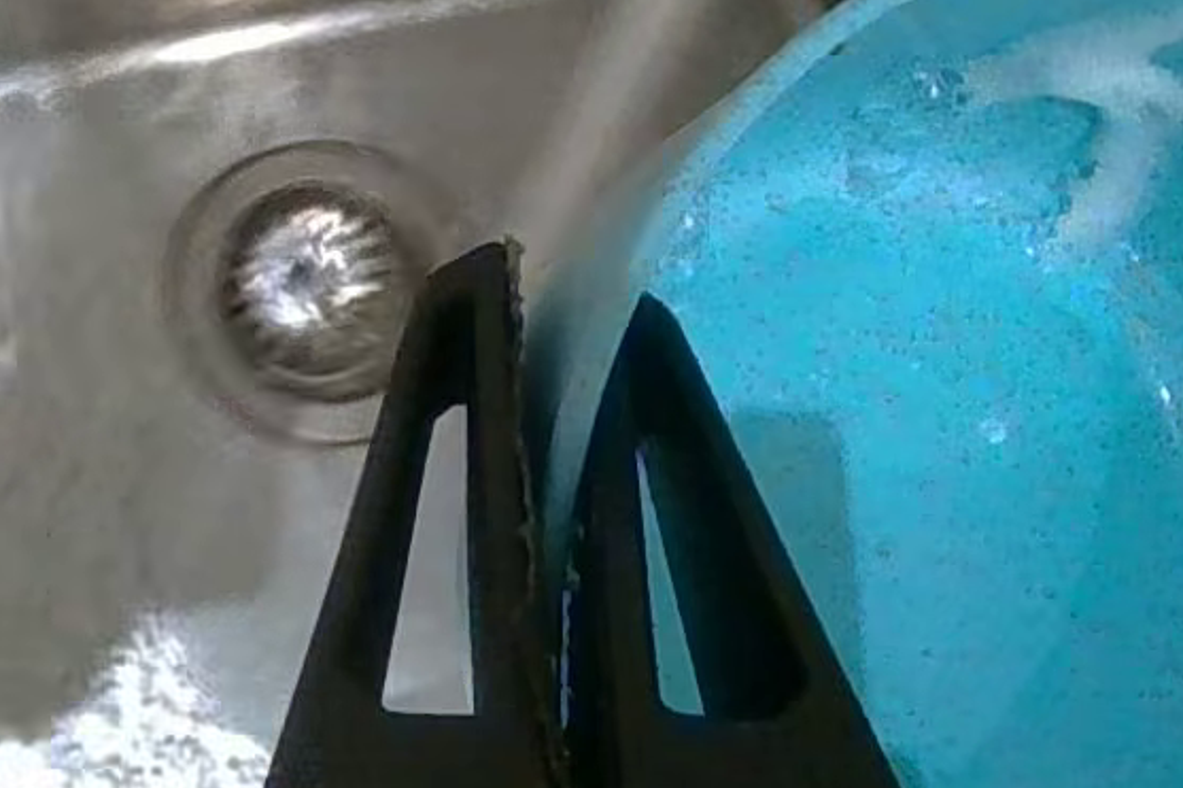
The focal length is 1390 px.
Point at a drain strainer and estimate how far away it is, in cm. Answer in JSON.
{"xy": [311, 234], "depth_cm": 52.1}
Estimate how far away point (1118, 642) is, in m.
0.17
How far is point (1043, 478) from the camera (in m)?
0.17
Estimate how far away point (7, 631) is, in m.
0.47
